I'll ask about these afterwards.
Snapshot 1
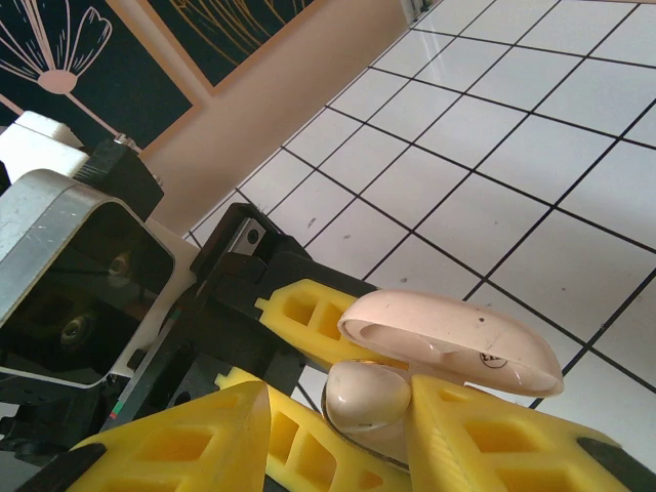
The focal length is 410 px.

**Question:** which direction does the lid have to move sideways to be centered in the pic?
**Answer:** left

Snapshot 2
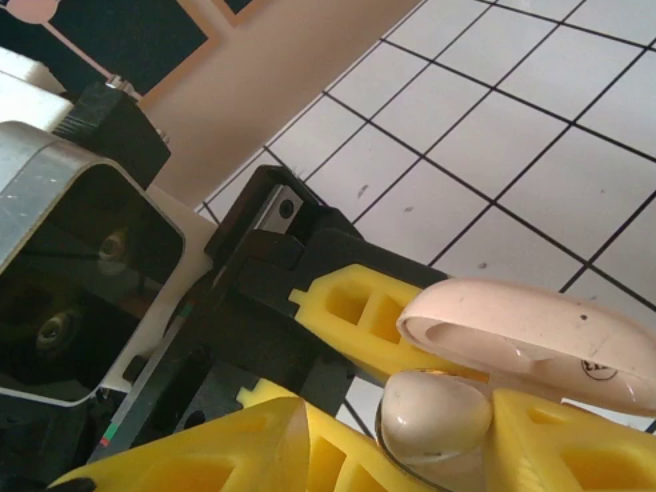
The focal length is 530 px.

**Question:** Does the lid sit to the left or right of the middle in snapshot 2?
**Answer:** right

